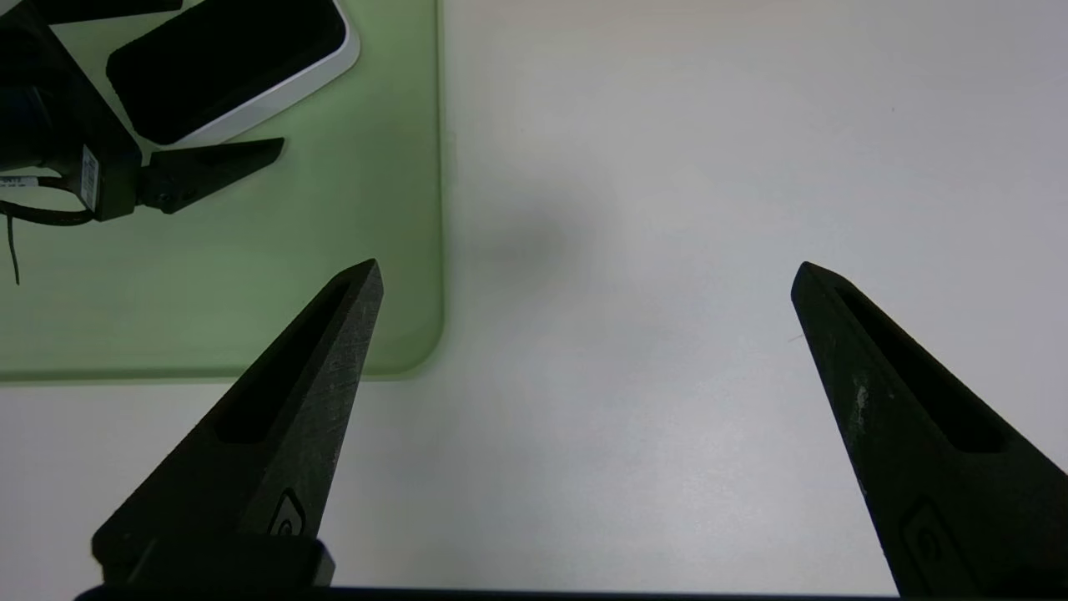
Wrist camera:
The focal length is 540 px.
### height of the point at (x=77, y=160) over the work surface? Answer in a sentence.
It's 9.3cm up.

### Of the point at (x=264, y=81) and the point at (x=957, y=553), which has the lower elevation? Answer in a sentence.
It's the point at (x=264, y=81).

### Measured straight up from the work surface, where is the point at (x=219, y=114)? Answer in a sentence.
Its height is 2.7cm.

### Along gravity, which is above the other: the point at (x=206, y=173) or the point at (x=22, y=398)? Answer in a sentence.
The point at (x=206, y=173) is higher.

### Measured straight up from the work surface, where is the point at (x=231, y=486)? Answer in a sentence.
It's 23.8cm up.

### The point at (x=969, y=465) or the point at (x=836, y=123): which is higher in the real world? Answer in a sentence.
The point at (x=969, y=465) is higher.

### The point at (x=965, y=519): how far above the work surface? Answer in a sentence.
Its height is 23.6cm.

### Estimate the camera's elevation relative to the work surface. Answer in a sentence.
The camera is at 30.3cm.

